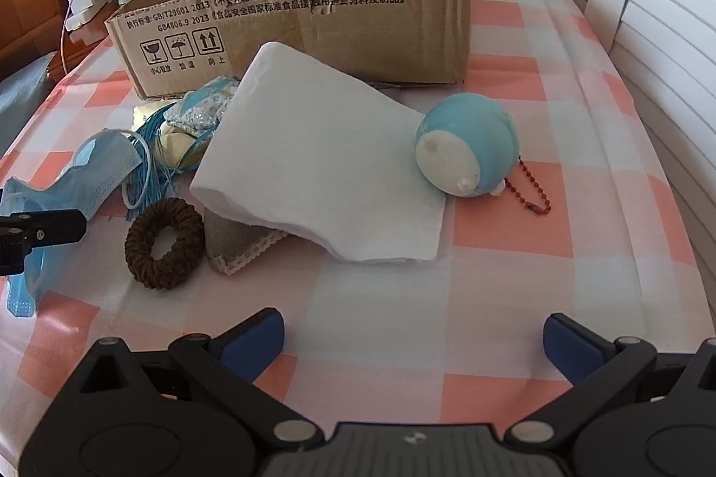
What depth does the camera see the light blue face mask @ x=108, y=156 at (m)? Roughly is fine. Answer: 0.17
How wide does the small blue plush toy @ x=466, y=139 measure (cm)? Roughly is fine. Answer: 4
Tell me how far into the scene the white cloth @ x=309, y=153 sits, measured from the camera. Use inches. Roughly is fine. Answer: 7
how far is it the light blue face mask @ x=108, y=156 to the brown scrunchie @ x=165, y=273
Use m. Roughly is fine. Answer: 0.08
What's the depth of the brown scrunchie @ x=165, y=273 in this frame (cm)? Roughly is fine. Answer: 15
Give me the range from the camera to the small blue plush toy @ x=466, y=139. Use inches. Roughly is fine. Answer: 6
